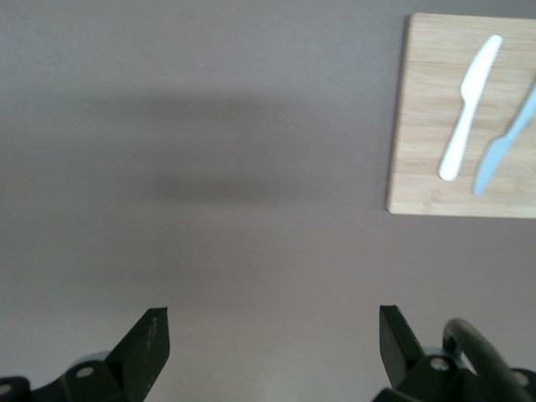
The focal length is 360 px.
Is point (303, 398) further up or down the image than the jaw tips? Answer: Down
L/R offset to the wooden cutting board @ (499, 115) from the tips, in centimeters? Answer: 25.7 cm right
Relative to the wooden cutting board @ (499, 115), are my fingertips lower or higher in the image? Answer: Lower
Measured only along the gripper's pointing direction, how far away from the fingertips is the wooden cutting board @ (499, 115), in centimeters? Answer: About 27.7 cm
